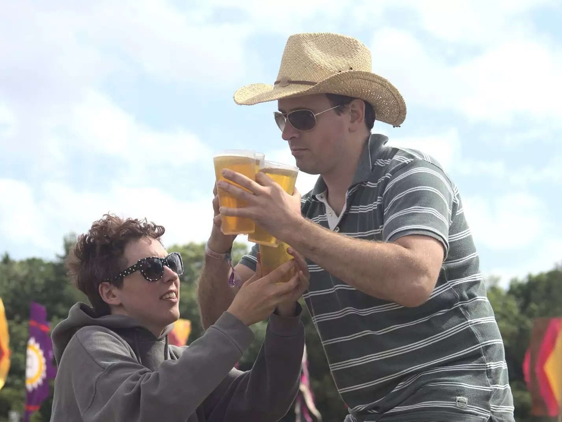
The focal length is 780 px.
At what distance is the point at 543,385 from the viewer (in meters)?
21.8

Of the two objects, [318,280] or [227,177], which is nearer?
[227,177]

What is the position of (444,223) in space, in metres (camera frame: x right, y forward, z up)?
(0.74, 3.57, -0.06)

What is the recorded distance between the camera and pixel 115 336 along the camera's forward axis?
12.9ft

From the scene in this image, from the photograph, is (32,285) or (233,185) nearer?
(233,185)

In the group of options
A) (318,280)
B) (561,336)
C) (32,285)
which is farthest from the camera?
(32,285)

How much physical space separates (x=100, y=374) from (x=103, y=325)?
1.44 ft

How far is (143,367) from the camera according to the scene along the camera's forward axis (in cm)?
372

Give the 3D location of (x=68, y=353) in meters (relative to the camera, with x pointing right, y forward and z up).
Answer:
(-1.05, 3.87, -0.70)

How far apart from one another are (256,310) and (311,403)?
104ft

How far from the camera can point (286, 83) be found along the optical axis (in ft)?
14.6

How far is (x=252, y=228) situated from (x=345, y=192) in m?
0.89

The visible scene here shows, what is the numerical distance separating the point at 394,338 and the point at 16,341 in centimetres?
4908

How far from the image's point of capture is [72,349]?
3.86m

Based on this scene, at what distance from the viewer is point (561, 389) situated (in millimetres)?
21067

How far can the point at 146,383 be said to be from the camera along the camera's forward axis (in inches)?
136

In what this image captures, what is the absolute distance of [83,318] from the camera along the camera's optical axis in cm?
404

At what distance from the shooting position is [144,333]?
4163 millimetres

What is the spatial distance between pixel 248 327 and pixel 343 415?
44.1m

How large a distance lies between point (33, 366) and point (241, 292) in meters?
25.7

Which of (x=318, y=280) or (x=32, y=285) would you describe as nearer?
(x=318, y=280)

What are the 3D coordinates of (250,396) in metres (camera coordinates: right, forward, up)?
(-0.17, 4.35, -1.03)

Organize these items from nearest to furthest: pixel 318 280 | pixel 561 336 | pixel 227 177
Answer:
pixel 227 177 < pixel 318 280 < pixel 561 336
